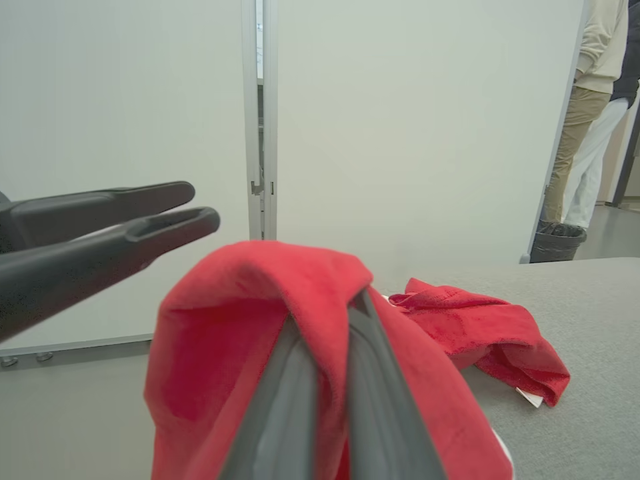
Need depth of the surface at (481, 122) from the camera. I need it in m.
Depth: 1.008 metres.

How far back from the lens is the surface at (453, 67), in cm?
It's about 92.8 centimetres away.

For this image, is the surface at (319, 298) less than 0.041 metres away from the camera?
No

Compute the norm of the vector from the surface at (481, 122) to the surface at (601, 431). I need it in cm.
That's roughly 91.4 centimetres.

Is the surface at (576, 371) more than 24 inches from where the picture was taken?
No

